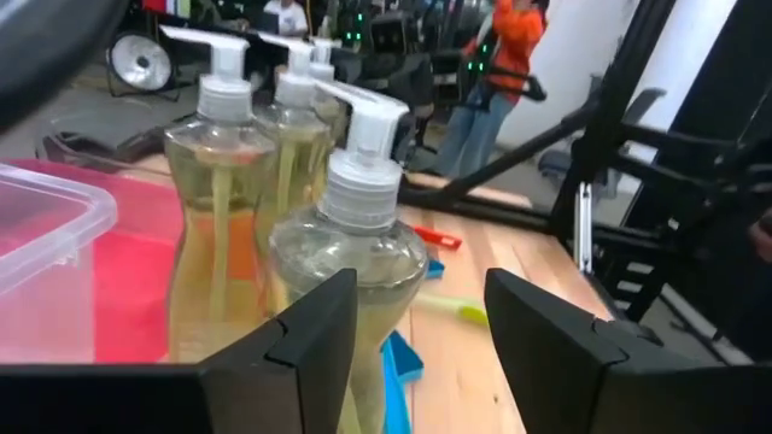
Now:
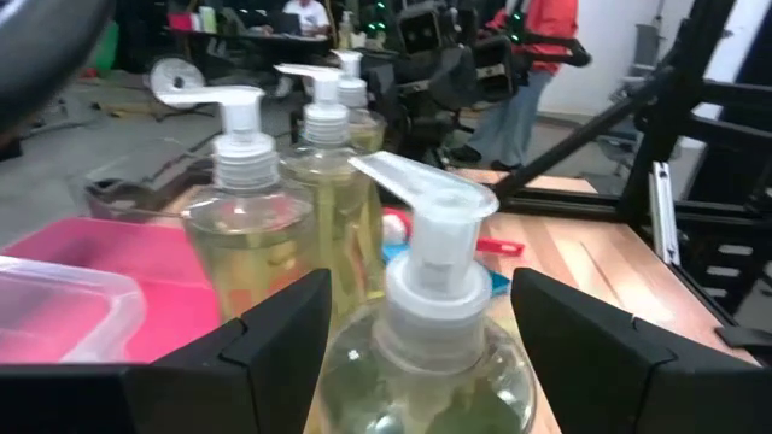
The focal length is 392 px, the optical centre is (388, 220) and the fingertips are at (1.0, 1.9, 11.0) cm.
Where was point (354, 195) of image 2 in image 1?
[311, 156]
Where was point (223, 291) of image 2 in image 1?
[190, 219]
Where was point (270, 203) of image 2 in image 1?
[243, 134]
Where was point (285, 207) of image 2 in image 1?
[254, 141]
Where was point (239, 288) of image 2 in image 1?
[204, 217]
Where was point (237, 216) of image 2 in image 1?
[213, 140]
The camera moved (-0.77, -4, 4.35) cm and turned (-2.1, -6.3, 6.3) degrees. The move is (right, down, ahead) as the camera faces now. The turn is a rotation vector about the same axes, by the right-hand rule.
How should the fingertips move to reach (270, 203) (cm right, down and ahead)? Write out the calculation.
Match in image 1: (243, 134)
Lens distortion: small
Corrected for the turn = (243, 134) rotated by (2.1, 6.3, -6.3) degrees = (280, 136)
Parallax in y = 136 - 203 = -67 px
Pixels from centre = 136 - 220 = -84 px
Depth = (focal length * move down - pixels from centre * move ahead) / parallax = (392 * (-4) - (-84) * 4.35) / (-67) = (-1568 - (-365.4)) / (-67) = -1202.6 / (-67) = 17.9 cm
Right of the camera = (x - centre x) * depth / focal length = (270 - 388) * 17.9 / 392 = -5.4 cm
Down from the camera = (y - centre y) * depth / focal length = (203 - 220) * 17.9 / 392 = -0.8 cm
Offset = (right, down, depth) - fingertips = (-5.4, -0.8, 17.9) - (1.0, 1.9, 11.0) = (-6.4, -2.7, 6.9) cm
Between the fingers? no
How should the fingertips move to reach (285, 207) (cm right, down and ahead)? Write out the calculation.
Match in image 1: (254, 141)
Lens distortion: small
Corrected for the turn = (254, 141) rotated by (2.1, 6.3, -6.3) degrees = (291, 141)
Parallax in y = 141 - 207 = -66 px
Pixels from centre = 141 - 220 = -79 px
Depth = (focal length * move down - pixels from centre * move ahead) / parallax = (392 * (-4) - (-79) * 4.35) / (-66) = (-1568 - (-343.65)) / (-66) = -1224.35 / (-66) = 18.6 cm
Right of the camera = (x - centre x) * depth / focal length = (285 - 388) * 18.6 / 392 = -4.9 cm
Down from the camera = (y - centre y) * depth / focal length = (207 - 220) * 18.6 / 392 = -0.6 cm
Offset = (right, down, depth) - fingertips = (-4.9, -0.6, 18.6) - (1.0, 1.9, 11.0) = (-5.9, -2.5, 7.6) cm
Between the fingers? no
